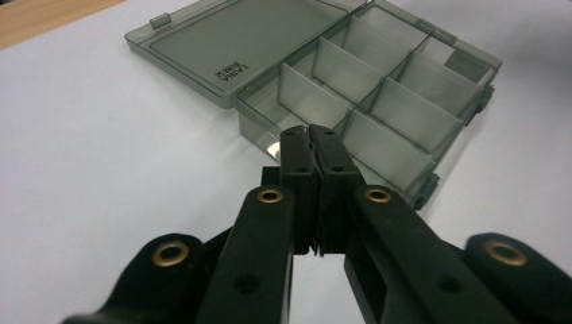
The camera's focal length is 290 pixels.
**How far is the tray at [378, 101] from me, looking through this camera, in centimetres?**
24.1 centimetres.

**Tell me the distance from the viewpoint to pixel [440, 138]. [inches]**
8.8 inches.

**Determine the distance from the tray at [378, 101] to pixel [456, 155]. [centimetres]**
8.1 centimetres.

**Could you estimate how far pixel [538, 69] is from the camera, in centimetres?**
32.4 centimetres.

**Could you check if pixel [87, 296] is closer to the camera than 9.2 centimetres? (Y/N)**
N.

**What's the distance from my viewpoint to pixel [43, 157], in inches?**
8.0 inches.

